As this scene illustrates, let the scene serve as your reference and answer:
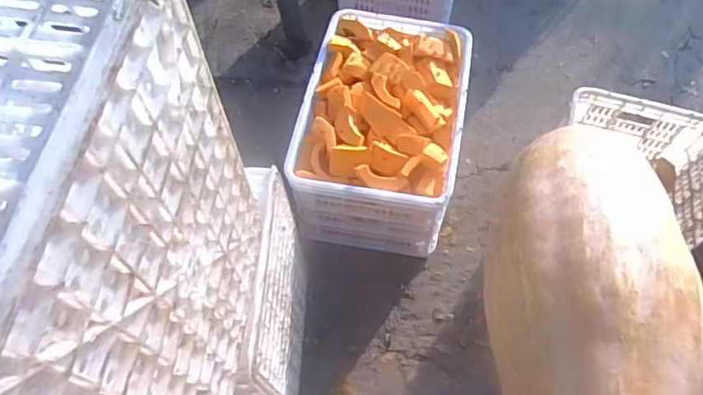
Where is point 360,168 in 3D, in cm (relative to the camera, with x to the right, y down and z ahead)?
(2.0, -6.2, 115.5)

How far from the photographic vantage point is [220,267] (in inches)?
25.48

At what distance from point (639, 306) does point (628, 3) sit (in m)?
1.906

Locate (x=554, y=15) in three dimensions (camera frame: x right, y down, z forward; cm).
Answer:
(70.4, -63.4, 182.2)

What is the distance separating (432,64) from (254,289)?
29.61 inches

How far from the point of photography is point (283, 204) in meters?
0.983

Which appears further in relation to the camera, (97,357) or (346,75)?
(346,75)

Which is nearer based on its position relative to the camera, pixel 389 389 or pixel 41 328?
pixel 41 328

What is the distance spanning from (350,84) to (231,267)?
720mm

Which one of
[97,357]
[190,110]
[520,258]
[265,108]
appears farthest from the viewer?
[265,108]

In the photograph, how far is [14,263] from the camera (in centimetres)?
29.9

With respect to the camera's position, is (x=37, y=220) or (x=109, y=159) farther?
(x=109, y=159)

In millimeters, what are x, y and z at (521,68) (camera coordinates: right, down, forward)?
(549, -419, 1715)

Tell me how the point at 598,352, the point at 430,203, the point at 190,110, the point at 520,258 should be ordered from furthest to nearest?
the point at 430,203
the point at 190,110
the point at 520,258
the point at 598,352

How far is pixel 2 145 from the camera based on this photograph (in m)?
0.344

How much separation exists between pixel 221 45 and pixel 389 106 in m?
0.768

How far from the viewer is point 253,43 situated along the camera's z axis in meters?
1.754

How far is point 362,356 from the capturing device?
127.2 cm

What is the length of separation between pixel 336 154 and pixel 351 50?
0.979 ft

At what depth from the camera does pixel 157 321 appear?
48.7 cm

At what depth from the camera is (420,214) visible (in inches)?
46.73

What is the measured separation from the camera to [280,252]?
966 mm

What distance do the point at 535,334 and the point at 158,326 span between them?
0.320m
